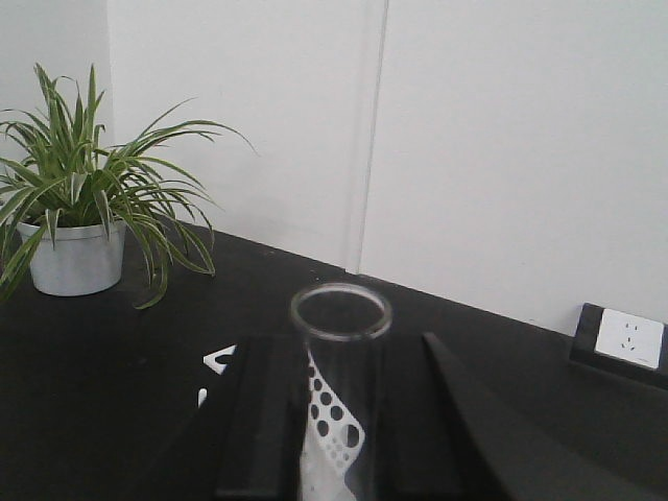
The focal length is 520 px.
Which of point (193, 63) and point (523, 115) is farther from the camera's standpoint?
point (193, 63)

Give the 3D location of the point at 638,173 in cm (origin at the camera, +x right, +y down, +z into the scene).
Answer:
(46.5, -9.3, 79.1)

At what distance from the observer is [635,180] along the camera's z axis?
79.6 centimetres

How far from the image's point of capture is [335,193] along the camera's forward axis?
106.7cm

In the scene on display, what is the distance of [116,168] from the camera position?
2.740ft

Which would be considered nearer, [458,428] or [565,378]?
[458,428]

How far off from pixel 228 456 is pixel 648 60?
2.859 ft

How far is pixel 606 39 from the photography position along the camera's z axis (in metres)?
0.77

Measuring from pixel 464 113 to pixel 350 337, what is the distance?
86.4 centimetres

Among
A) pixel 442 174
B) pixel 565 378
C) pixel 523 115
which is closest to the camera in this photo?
pixel 565 378

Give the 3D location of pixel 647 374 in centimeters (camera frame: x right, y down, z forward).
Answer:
(46.4, 20.6, 76.6)

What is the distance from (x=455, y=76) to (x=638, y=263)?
1.392 feet

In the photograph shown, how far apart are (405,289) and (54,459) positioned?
663mm

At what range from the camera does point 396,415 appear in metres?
0.09

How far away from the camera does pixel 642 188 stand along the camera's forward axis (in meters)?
0.79

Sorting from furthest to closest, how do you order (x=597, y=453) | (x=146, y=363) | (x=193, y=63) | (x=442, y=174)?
(x=193, y=63) > (x=442, y=174) > (x=146, y=363) > (x=597, y=453)

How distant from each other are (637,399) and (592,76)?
0.48m

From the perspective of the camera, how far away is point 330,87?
3.329 ft

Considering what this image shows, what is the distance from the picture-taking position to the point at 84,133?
880mm

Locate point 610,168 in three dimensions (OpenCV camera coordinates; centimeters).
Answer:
(43.1, -10.3, 80.9)

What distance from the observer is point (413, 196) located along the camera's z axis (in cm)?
98.3

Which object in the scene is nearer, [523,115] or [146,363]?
[146,363]

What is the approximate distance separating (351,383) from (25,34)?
50.92 inches
